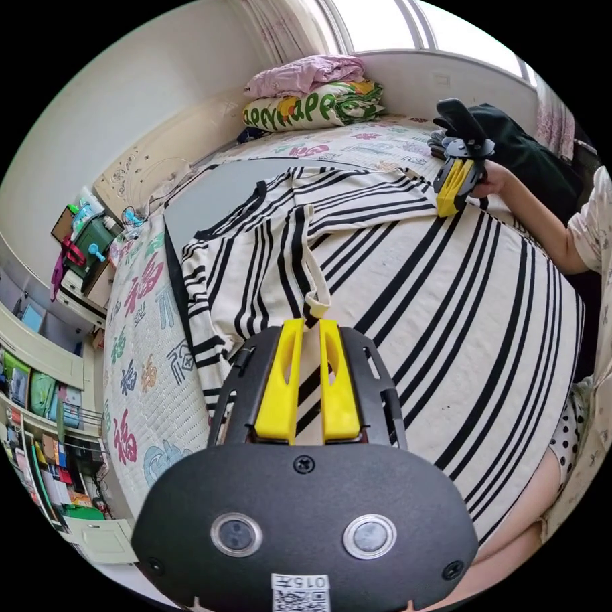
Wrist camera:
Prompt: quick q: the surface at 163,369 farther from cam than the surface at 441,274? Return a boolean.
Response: True

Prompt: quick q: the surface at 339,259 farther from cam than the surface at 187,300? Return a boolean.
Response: False

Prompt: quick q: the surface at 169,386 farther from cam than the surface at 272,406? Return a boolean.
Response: True

